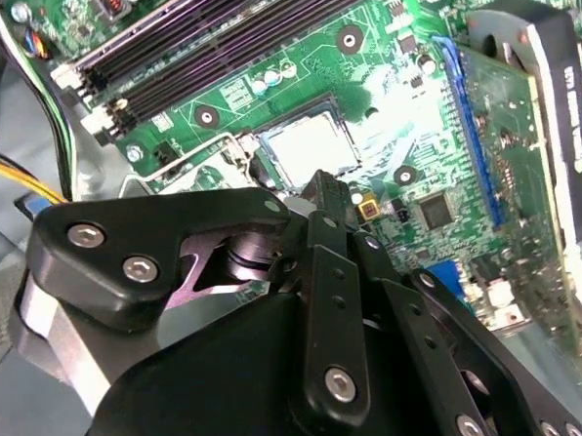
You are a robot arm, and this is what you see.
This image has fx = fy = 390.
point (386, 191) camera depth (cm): 21.0
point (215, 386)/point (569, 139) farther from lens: point (569, 139)
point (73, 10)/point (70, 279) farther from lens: point (73, 10)
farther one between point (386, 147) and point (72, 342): point (386, 147)
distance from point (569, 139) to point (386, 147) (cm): 8.8
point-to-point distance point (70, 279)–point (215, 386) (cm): 3.1
